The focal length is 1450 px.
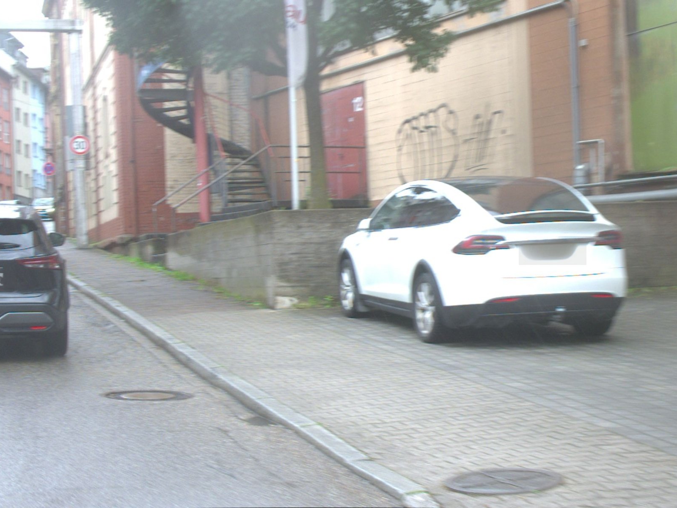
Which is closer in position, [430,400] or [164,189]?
[430,400]

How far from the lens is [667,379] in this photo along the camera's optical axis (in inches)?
505

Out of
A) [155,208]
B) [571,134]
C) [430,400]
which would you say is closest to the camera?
[430,400]

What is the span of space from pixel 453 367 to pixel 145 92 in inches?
937

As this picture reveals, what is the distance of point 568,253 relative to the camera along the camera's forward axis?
13.9 m

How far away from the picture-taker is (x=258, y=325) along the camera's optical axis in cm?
1853

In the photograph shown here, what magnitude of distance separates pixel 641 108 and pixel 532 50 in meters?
3.14

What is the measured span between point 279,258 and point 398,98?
1184 cm

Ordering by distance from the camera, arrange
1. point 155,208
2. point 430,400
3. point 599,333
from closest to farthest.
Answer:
point 430,400 < point 599,333 < point 155,208

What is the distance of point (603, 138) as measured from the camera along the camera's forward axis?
24.0m

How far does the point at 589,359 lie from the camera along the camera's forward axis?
46.8 ft

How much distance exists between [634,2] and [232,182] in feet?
41.3

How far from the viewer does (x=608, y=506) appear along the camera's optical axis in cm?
784

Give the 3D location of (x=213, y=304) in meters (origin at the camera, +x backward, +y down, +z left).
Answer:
(-21.96, 0.76, 1.90)

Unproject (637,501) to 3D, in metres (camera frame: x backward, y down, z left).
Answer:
(-8.00, 1.35, -1.64)

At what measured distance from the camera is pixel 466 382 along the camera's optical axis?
1270 cm

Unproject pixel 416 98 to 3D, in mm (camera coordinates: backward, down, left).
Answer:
(-29718, -3161, -1605)

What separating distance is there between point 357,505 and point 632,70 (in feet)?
54.2

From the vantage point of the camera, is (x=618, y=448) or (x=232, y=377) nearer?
(x=618, y=448)

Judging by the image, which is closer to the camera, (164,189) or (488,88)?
(488,88)

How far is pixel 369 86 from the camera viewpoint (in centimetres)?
3166

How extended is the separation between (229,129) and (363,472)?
28.2 m

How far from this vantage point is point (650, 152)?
2346 cm
